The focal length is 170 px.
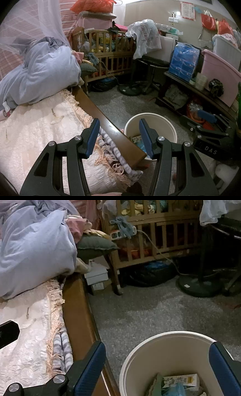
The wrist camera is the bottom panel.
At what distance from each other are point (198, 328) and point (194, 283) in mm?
423

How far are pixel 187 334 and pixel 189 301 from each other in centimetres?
72.2

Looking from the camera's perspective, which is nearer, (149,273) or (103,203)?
(103,203)

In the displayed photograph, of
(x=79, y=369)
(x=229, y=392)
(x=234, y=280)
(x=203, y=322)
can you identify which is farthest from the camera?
(x=234, y=280)

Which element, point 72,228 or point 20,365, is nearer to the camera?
point 20,365

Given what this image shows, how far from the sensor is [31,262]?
0.474 m

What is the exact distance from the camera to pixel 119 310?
1116mm

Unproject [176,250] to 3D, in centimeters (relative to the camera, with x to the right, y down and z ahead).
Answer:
(41.4, -36.0, 119.9)

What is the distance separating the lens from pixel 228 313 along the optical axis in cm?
89.4

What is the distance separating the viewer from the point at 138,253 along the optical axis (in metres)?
1.165

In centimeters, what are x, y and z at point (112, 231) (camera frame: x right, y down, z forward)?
(-6.1, -40.9, 101.2)

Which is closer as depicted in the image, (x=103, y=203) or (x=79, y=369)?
(x=79, y=369)

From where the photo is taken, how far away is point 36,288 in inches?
20.93

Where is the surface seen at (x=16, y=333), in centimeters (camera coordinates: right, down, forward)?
(-10.1, 3.3, 13.9)

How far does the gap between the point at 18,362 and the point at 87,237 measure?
478 millimetres

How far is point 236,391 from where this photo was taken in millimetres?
59

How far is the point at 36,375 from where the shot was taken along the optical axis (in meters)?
0.283

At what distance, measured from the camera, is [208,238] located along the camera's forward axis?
0.995 metres

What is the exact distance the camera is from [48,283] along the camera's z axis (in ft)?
1.751

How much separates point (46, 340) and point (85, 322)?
4.11 inches

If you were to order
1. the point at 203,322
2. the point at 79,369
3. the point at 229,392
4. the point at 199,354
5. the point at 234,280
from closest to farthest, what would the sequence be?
the point at 229,392
the point at 79,369
the point at 199,354
the point at 203,322
the point at 234,280

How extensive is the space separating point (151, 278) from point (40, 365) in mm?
1043
